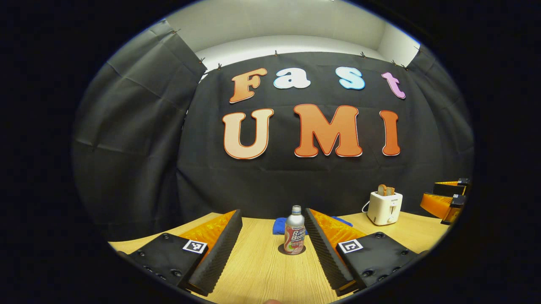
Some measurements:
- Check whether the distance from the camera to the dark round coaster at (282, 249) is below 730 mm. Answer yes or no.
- Yes.
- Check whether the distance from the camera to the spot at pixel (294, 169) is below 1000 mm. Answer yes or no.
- Yes.
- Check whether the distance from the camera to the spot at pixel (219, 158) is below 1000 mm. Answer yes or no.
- Yes.
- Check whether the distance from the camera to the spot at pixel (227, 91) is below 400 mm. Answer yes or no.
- No.
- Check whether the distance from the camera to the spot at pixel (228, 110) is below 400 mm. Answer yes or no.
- No.
